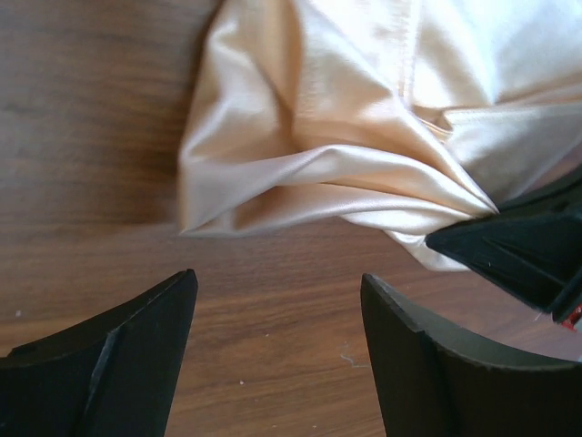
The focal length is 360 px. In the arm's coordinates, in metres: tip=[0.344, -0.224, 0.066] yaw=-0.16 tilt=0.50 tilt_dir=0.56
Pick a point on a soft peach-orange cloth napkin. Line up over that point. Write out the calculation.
Soft peach-orange cloth napkin: at (391, 116)
Where the gripper would land: (242, 221)
Gap right in the image ~ 0.074 m
Gap up in the image ~ 0.054 m
Image right, in the arm's axes = (cos(yaw), sin(yaw)) = (cos(-0.16), sin(-0.16)) = (0.987, -0.159)
Image up, in the arm's axes = (-sin(yaw), cos(yaw)) = (0.159, 0.987)
Move = gap right * image right + gap up * image up = 0.074 * (0.987, -0.159) + 0.054 * (0.159, 0.987) = (0.082, 0.042) m
New position = tip + move = (0.344, -0.224) + (0.082, 0.042) = (0.426, -0.182) m
Length of the move = sqrt(0.082**2 + 0.042**2) = 0.092 m
Lined up before moving (within 0.02 m)? 0.092 >= 0.02, so no
